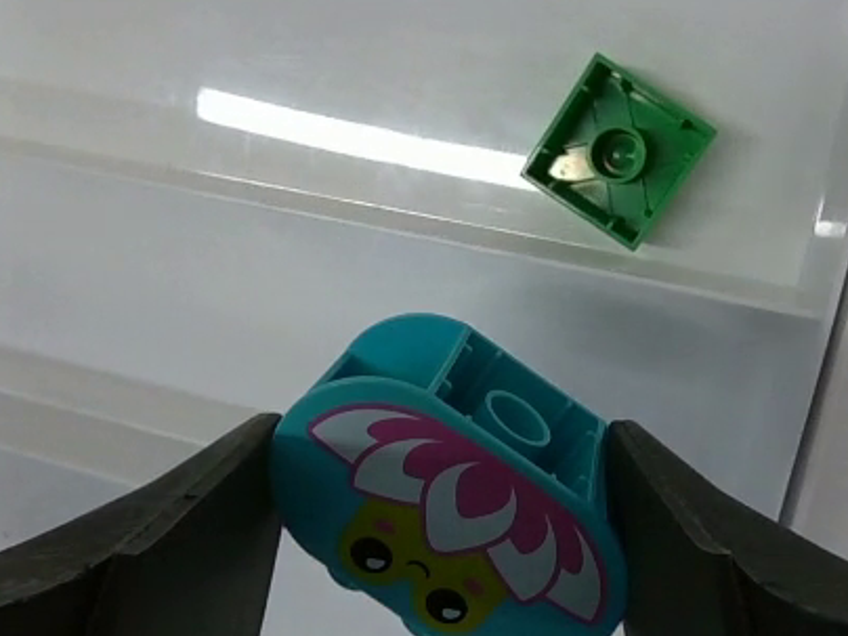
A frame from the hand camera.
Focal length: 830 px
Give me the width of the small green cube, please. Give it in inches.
1.2 inches.
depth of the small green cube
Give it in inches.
7.3 inches.
